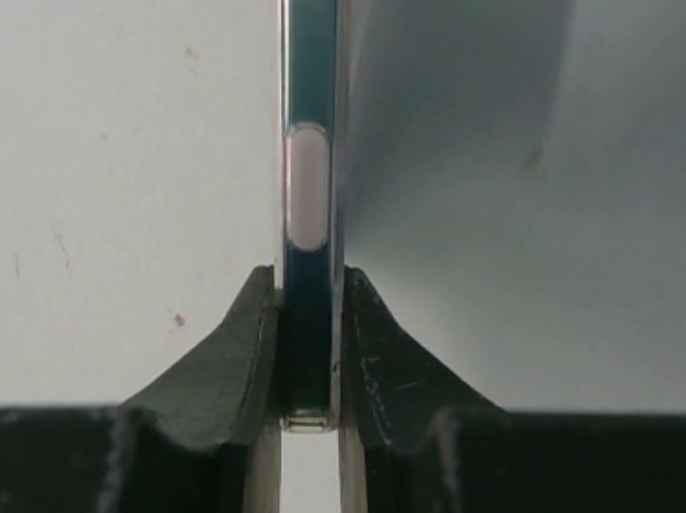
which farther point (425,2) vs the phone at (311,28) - point (425,2)
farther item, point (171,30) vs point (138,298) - point (138,298)
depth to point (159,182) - 9 in
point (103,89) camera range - 9 in
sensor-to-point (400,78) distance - 6 in
